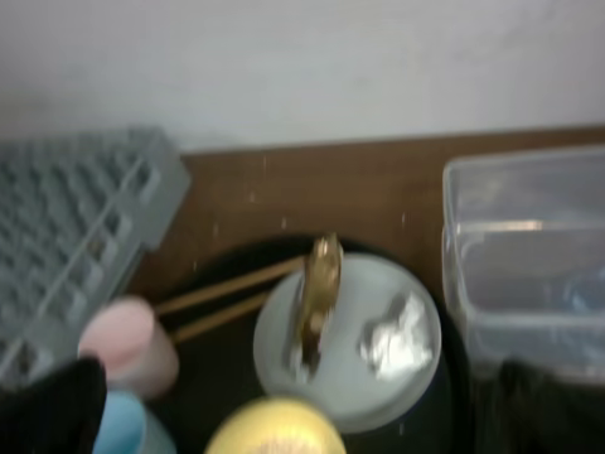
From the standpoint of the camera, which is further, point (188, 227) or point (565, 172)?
point (188, 227)

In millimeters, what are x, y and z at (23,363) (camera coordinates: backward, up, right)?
(-396, -135, -275)

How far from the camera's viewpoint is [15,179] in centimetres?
67.8

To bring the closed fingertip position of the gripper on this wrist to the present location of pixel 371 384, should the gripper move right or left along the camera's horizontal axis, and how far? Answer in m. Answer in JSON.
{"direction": "right", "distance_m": 0.066}

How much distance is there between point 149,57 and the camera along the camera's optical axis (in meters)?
0.616

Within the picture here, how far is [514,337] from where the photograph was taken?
12.64 inches

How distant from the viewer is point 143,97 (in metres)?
0.674

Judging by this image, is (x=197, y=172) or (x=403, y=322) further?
(x=197, y=172)

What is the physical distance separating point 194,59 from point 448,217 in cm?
44.2

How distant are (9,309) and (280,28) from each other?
511 millimetres

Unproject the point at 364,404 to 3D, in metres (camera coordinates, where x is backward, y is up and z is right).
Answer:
(-0.370, -0.160, 0.057)

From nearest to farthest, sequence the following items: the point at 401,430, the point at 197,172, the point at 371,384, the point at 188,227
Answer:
the point at 401,430, the point at 371,384, the point at 188,227, the point at 197,172

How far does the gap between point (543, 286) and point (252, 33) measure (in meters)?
0.476

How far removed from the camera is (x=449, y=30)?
0.510 meters

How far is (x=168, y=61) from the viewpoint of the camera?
2.013 feet

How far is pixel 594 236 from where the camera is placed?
0.437 metres

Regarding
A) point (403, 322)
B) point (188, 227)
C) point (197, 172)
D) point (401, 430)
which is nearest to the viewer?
point (401, 430)

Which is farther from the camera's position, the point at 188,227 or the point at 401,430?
the point at 188,227

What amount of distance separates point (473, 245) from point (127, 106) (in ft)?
1.928

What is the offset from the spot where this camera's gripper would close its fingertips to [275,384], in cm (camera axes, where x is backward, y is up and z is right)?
(-30.2, -11.8, -2.5)

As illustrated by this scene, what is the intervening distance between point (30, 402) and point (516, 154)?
2.013 feet

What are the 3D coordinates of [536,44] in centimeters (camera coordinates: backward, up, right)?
(-50.4, 22.5, 28.9)

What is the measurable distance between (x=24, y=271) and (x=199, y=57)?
1.280 feet

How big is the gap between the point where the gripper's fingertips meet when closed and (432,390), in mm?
319

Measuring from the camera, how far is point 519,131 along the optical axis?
0.592 meters

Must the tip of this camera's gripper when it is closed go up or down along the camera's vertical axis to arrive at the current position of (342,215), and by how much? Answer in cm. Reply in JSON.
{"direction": "up", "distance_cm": 5.1}

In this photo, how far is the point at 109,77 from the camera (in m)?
0.657
